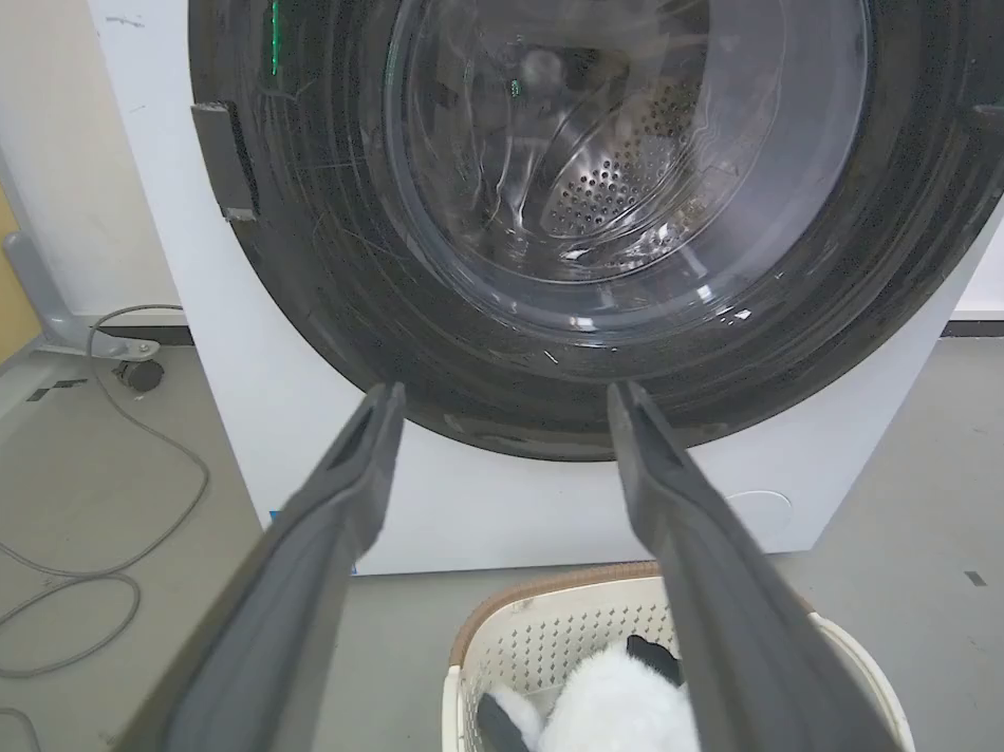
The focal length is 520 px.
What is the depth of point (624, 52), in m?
0.331
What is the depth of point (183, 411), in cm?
82.6
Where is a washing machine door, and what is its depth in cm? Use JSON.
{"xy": [319, 263], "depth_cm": 32.3}
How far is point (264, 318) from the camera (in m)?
0.371
